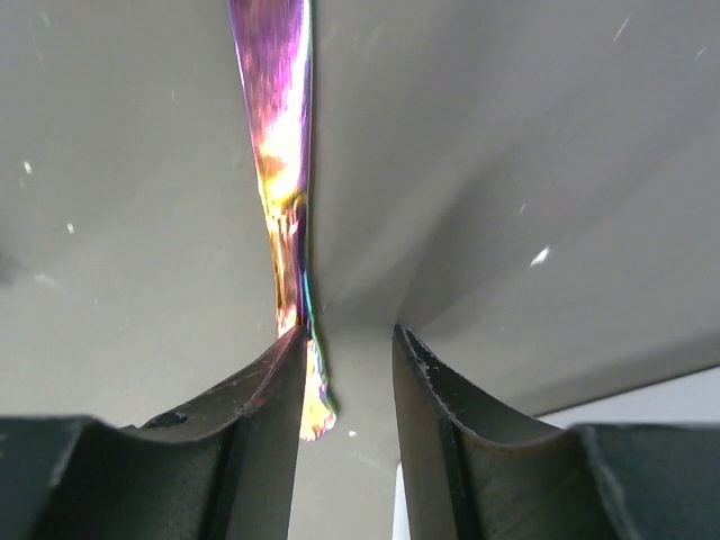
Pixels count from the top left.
Q1. Determine the distance from point [378, 149] to point [47, 368].
A: 16.9 cm B: 4.9 cm C: 9.1 cm D: 31.4 cm
A1. A

Q2. Work out how far point [516, 506] is from the camera's viewpoint.
A: 1.7 cm B: 4.6 cm C: 2.8 cm
A2. B

Q3. which is deeper point [711, 177] or point [143, 342]
A: point [143, 342] B: point [711, 177]
A3. A

Q4. Tell me the distance from the viewpoint to point [47, 368].
A: 6.2 cm B: 10.7 cm C: 18.4 cm
A4. C

Q5. Let me check the distance from point [143, 342] to point [711, 177].
A: 35.0 cm B: 18.8 cm
A5. B

